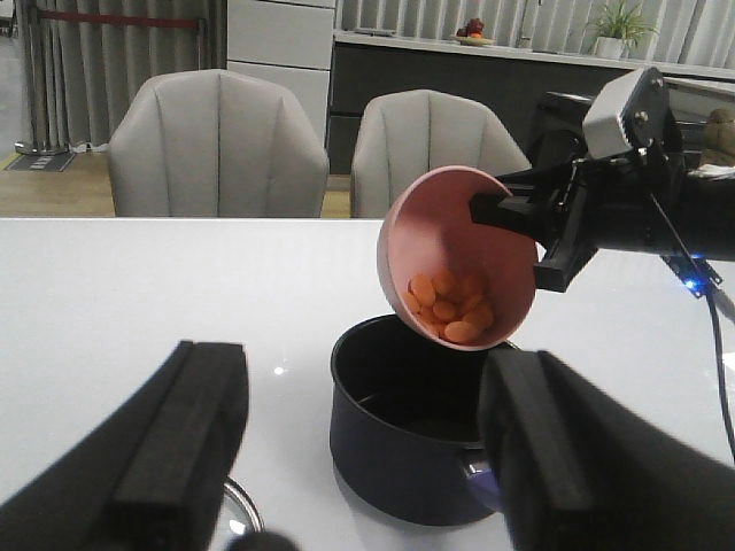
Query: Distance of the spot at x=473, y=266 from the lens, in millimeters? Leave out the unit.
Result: 443
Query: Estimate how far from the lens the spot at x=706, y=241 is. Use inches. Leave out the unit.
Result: 13.6
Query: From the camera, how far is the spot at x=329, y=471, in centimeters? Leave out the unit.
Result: 44.8
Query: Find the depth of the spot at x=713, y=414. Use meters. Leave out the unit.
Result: 0.572
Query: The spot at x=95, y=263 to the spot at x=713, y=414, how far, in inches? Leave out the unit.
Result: 28.8
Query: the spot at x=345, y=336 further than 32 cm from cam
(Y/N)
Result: Y
